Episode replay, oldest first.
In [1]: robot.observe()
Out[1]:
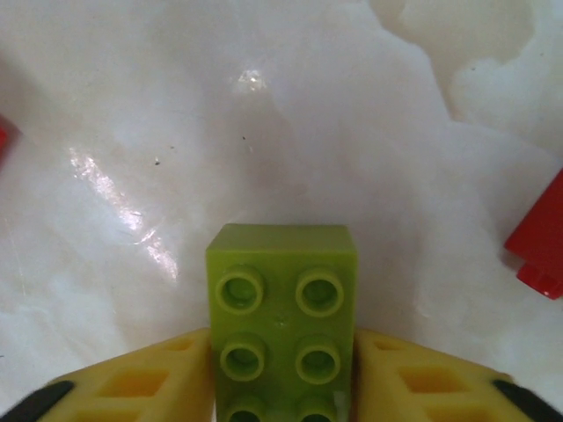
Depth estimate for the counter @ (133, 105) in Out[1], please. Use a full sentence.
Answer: The picture puts the counter @ (133, 105) in Out[1] at a depth of 8.4 cm.
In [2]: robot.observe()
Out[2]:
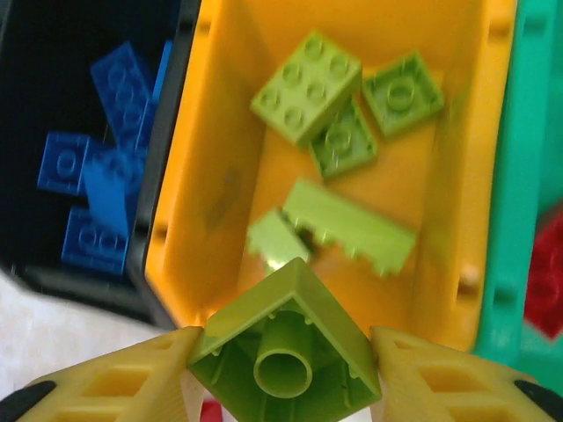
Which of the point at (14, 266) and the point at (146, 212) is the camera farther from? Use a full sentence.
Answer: Of the point at (14, 266) and the point at (146, 212), the one farther from the camera is the point at (14, 266).
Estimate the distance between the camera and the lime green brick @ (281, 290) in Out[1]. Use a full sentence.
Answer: The distance from the camera to the lime green brick @ (281, 290) in Out[1] comes out to 7.4 cm.
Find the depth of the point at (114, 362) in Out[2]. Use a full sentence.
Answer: As far as I can tell, the point at (114, 362) in Out[2] is 7.1 cm from the camera.
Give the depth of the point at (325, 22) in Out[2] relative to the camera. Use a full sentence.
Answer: Along the camera's viewing axis, the point at (325, 22) in Out[2] is 16.5 cm out.
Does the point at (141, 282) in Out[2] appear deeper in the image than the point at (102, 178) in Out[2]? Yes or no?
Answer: No
